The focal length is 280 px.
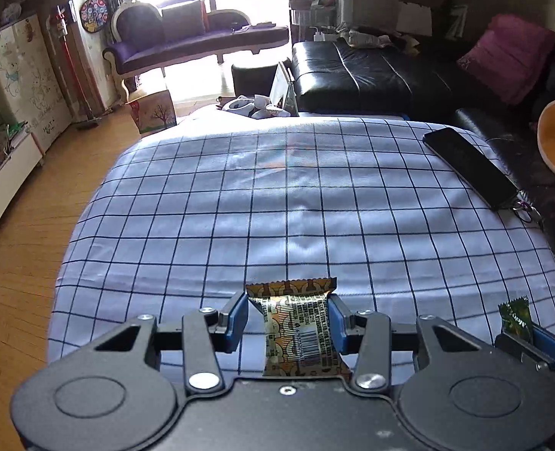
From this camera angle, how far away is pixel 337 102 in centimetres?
110.0

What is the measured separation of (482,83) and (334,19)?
1.28 meters

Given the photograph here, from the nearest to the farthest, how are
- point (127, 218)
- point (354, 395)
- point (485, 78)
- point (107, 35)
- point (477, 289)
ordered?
point (354, 395)
point (477, 289)
point (127, 218)
point (485, 78)
point (107, 35)

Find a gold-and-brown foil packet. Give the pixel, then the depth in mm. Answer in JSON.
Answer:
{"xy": [301, 331], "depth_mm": 133}

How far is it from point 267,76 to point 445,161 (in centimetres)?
142.8

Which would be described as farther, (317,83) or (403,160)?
(317,83)

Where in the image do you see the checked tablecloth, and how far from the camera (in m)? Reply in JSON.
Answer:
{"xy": [289, 209], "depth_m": 0.326}

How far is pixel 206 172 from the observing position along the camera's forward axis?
1.232 ft

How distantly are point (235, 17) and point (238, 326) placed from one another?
282.7 centimetres

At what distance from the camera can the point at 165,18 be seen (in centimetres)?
195.3

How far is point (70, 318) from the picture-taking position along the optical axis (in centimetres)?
24.9

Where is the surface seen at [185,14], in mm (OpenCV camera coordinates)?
(-860, -1918, 1967)

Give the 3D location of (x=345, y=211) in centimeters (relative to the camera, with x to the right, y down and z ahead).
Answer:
(7.7, -1.7, 31.9)

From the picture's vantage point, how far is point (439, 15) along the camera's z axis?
1.48 meters

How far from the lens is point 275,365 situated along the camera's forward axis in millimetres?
129

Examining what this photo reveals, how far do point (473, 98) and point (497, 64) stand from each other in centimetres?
45.8

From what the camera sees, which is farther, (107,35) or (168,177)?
(107,35)

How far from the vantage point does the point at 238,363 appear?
0.731ft

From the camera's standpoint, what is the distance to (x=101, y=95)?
195.4 cm
